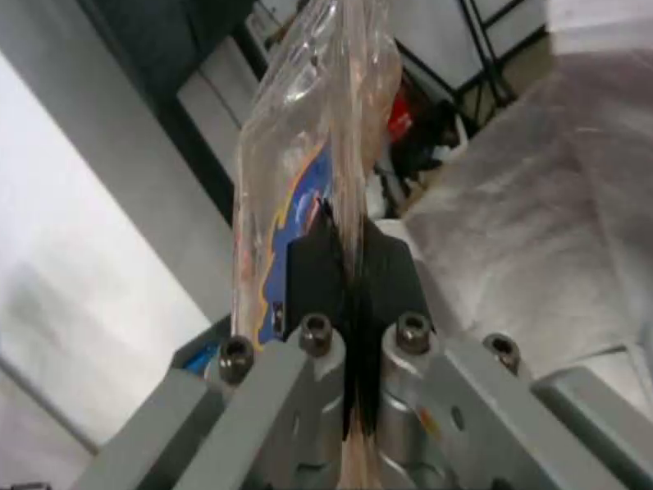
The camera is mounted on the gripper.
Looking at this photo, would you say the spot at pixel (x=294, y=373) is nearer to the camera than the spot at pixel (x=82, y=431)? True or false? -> True
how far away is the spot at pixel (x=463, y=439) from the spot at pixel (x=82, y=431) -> Approximately 127.4 cm
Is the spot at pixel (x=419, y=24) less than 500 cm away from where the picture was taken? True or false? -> True
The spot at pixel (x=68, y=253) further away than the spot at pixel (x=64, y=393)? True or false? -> False
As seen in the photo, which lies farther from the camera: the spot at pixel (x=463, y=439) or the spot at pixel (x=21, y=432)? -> The spot at pixel (x=21, y=432)
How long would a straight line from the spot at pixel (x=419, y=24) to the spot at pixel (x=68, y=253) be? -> Approximately 233.6 cm
